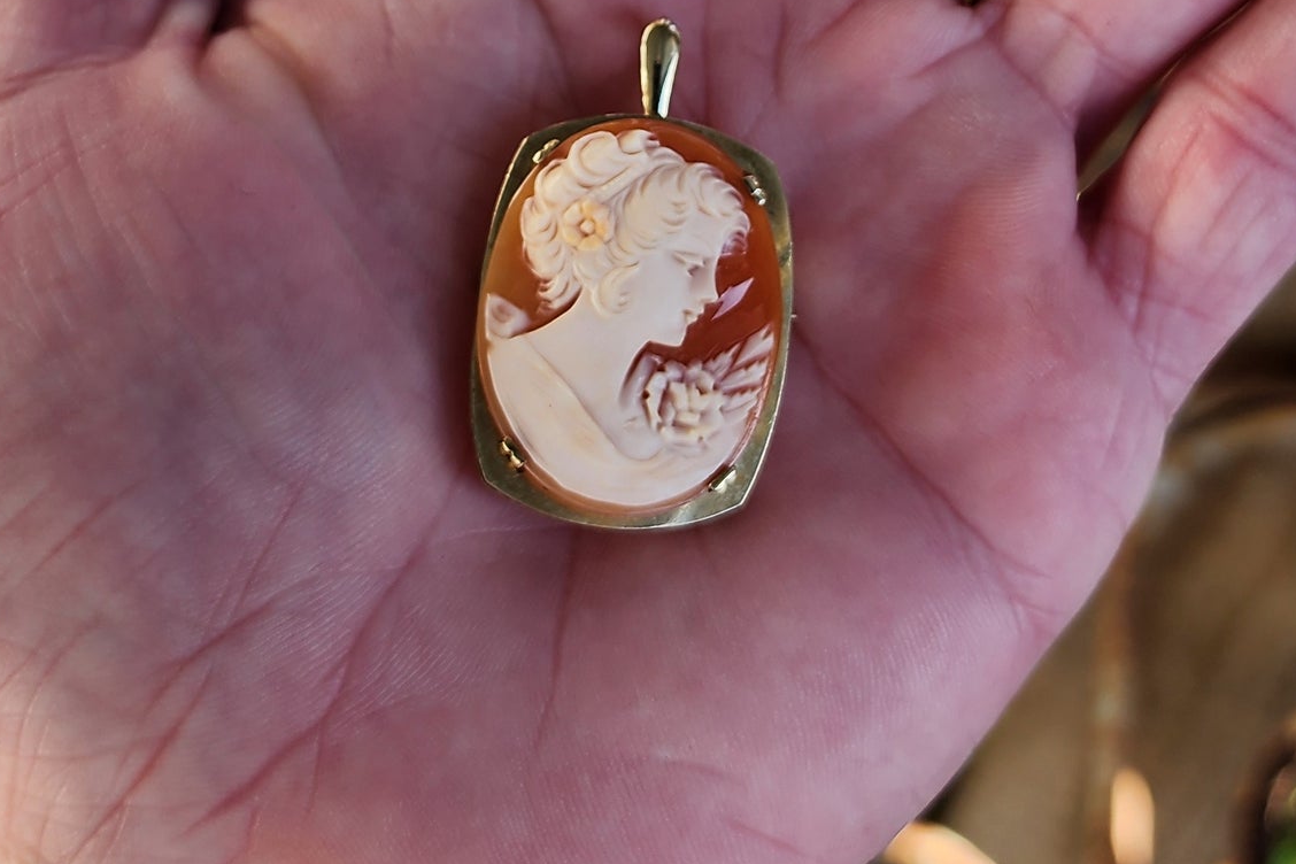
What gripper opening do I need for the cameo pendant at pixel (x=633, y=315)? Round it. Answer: 1 in
